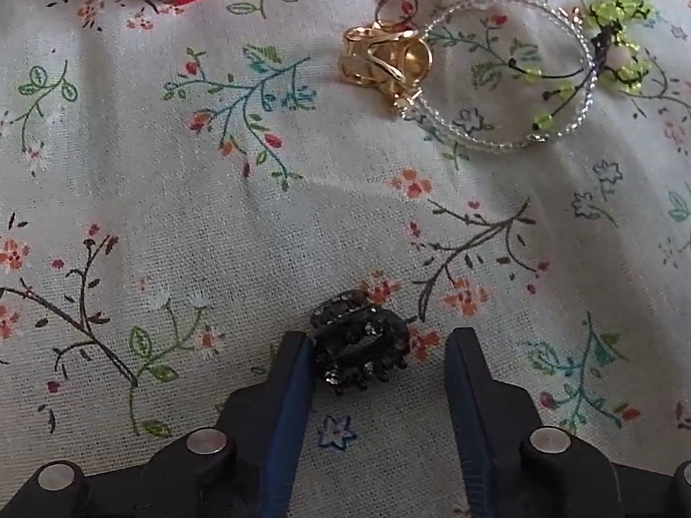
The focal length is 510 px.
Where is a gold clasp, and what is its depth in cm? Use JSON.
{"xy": [400, 71], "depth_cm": 15.5}
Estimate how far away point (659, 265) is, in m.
0.137
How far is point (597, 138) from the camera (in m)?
0.155
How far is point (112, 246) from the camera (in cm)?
12.2
